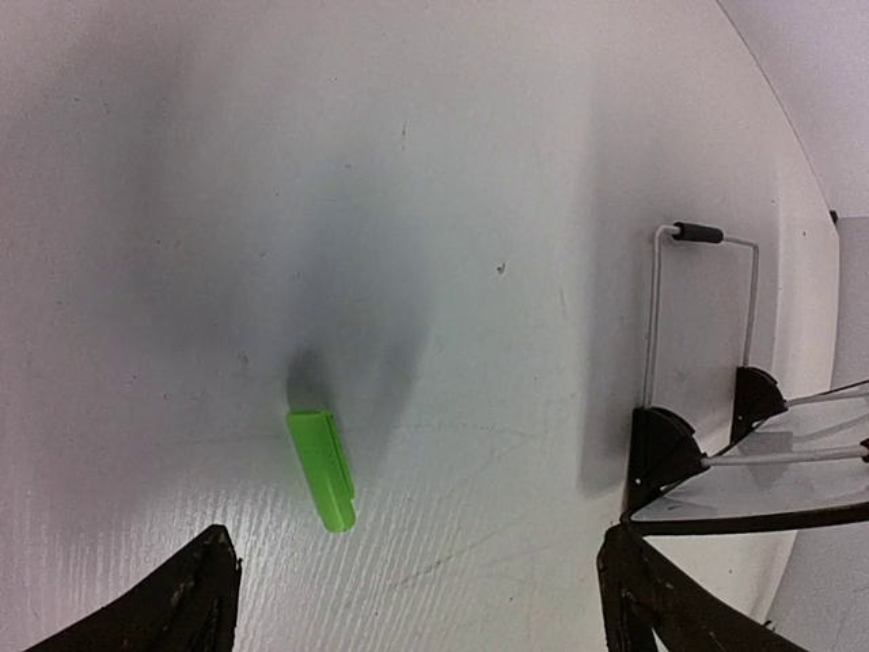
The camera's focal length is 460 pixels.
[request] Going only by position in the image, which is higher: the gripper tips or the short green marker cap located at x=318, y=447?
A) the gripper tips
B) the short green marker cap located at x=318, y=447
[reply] B
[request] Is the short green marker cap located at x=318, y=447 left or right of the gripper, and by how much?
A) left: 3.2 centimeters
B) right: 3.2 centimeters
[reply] A
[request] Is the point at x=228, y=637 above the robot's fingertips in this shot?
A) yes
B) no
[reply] B
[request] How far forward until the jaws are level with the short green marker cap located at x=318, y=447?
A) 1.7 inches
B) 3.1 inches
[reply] A
